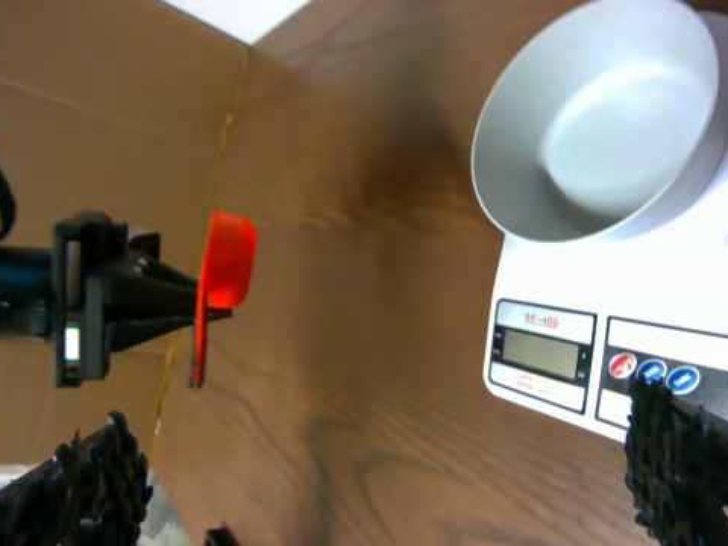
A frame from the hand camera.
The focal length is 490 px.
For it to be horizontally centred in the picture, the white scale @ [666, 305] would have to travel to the left.
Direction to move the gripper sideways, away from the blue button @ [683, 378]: left.
